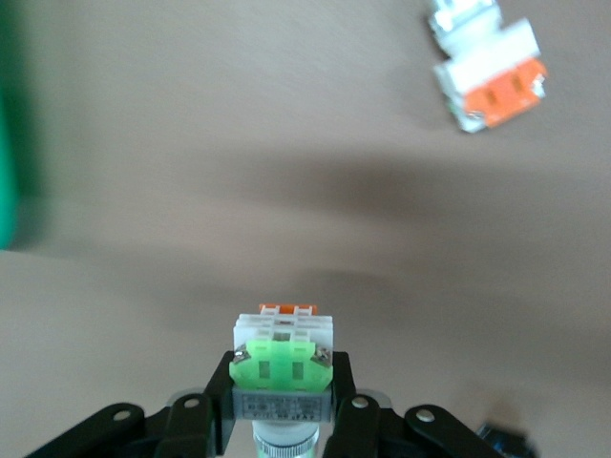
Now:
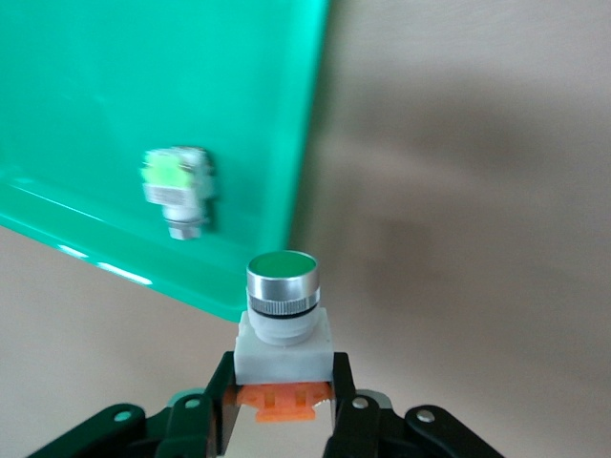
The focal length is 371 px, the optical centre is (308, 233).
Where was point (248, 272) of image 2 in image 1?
out of view
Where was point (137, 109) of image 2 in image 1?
out of view
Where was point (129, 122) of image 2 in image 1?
out of view
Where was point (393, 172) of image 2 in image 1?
[107, 31]
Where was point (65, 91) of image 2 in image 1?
out of view
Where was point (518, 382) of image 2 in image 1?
[308, 263]
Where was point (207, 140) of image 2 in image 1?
out of view
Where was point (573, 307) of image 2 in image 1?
[324, 153]
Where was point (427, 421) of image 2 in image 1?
on the gripper
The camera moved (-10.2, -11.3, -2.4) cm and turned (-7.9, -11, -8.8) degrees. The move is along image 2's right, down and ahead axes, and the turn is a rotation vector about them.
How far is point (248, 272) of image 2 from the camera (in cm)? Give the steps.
Match in image 1: out of view, so can't triangulate
Depth by eye ≈ 13.9 cm
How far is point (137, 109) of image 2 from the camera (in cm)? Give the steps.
Match in image 1: out of view, so can't triangulate
Depth by eye ≈ 25.9 cm
